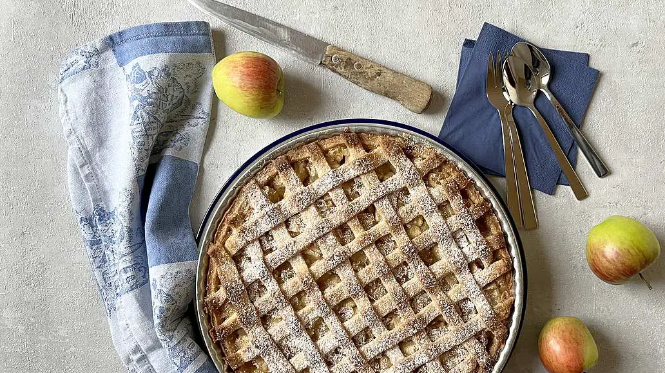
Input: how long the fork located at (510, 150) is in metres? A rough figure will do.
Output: 0.17m
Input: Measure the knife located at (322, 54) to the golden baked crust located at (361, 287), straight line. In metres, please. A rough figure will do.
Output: 0.22m
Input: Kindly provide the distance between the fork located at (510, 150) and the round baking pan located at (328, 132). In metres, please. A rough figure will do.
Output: 0.17m
